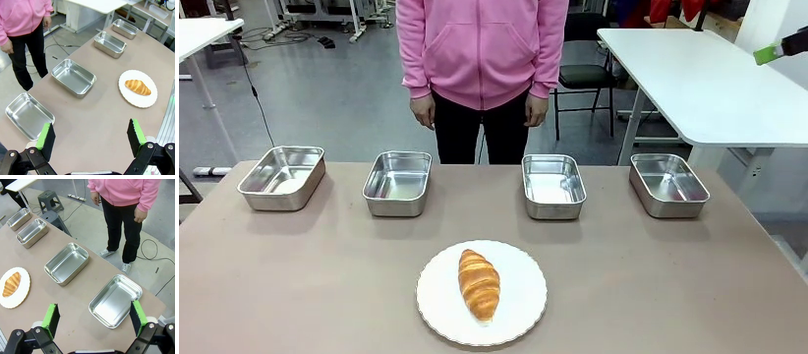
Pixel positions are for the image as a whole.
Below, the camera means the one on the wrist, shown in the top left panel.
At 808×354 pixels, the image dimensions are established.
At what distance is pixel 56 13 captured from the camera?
2.509 metres

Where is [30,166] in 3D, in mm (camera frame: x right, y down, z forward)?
(-45, 65, 87)

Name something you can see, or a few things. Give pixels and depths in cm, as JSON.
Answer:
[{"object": "bread", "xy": [138, 86], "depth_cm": 61.7}]

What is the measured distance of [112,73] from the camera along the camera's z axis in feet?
2.259

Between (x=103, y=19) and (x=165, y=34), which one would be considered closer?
(x=165, y=34)

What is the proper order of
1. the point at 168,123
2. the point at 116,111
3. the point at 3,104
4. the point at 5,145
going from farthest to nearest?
the point at 3,104 → the point at 168,123 → the point at 116,111 → the point at 5,145

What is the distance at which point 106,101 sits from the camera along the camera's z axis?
0.596 m

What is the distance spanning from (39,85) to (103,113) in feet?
1.056

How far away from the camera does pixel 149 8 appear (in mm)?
1455

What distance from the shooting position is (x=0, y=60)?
174.3 centimetres

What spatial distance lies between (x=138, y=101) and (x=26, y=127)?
517mm

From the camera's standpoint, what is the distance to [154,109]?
610mm

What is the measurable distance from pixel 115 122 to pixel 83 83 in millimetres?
233

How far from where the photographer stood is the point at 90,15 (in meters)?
2.203

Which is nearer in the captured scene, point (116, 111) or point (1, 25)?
point (116, 111)

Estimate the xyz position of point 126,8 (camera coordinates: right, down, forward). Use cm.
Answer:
(100.3, -198.4, 280.8)

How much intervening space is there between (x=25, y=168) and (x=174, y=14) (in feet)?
9.956

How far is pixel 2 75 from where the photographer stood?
5.316 feet
